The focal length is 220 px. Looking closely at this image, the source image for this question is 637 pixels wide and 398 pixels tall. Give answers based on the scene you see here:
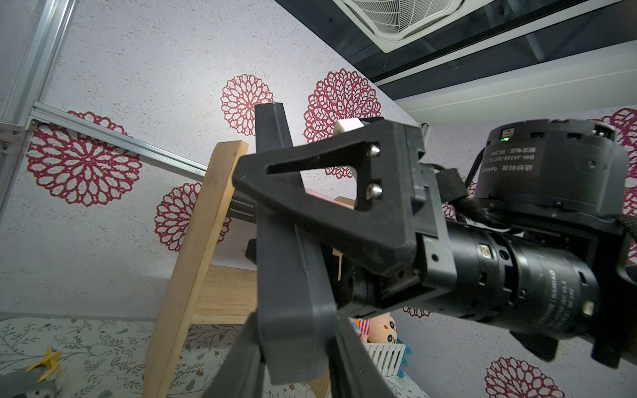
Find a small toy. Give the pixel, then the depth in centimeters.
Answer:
(48, 358), 35.4 centimeters

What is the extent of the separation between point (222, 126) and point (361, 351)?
2.239 ft

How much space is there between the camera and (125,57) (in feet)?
1.766

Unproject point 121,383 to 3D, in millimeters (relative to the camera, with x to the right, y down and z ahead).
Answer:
(-344, 334, 423)

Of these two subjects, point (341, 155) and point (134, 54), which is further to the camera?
point (134, 54)

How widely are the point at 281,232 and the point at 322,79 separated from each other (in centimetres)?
78.4

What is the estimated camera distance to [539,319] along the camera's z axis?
119 millimetres

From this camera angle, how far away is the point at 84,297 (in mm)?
564

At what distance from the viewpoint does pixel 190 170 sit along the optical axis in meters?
0.628

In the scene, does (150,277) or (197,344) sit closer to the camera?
(197,344)

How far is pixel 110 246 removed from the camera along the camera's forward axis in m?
0.576

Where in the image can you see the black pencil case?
[293, 276]

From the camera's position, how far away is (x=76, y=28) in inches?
19.17

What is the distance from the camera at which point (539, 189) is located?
0.131 meters

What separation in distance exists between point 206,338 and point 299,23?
0.902 meters

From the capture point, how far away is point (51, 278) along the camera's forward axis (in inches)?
20.86

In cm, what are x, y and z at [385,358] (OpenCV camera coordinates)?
(25.3, 46.6, 68.6)

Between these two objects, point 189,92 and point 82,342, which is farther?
point 189,92

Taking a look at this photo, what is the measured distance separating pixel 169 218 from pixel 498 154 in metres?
0.704
